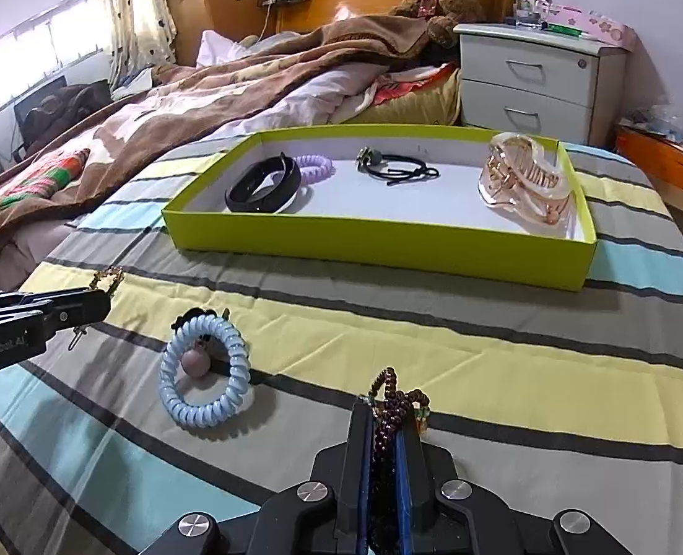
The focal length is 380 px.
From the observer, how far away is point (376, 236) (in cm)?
20.4

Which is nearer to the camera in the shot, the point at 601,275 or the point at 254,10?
the point at 601,275

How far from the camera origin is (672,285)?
6.74 inches

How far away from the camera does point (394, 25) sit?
1.040m

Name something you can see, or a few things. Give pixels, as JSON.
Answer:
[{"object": "dark bead bracelet", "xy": [390, 406]}]

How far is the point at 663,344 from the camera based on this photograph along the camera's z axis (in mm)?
144

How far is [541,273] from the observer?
18.2cm

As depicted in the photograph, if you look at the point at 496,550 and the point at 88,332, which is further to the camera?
the point at 88,332

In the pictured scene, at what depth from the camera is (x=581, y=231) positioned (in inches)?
7.35

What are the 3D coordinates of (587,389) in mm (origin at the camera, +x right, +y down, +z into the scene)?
(108, 47, 138)

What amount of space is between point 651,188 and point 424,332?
0.911ft

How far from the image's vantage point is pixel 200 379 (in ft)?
0.587

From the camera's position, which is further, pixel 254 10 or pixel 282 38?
pixel 254 10

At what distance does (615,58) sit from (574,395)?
3.697 feet

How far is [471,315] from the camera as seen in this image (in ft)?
0.597

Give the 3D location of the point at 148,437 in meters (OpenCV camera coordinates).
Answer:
(-0.095, 0.073, 0.155)

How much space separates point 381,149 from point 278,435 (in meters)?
0.260

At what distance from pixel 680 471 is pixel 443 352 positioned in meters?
0.126
